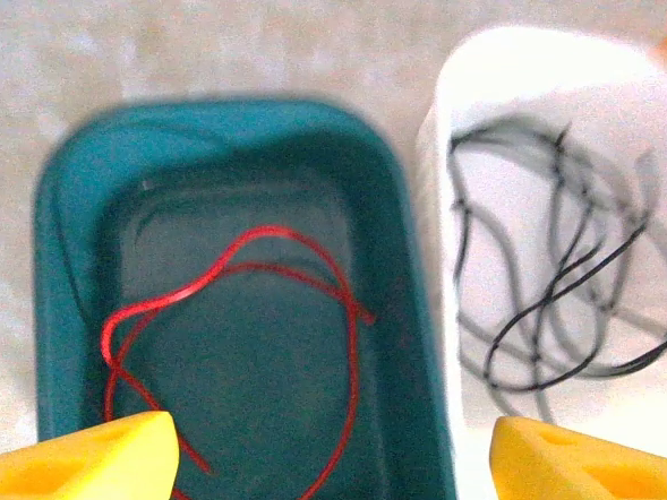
Q1. which way sideways does the white tray near (434, 226) need to go in the picture to line up with the gripper?
A) right B) left
A1. B

Q2. Which way, right or left, must a person slide the teal tray near (224, 113) in this image to put it in line with the gripper?
A) right B) left
A2. A

Q3. With respect to the image's vertical axis, is the white tray near (434, 226) displaced down or up from the teal tray near (224, 113)?
A) up B) down
A3. B

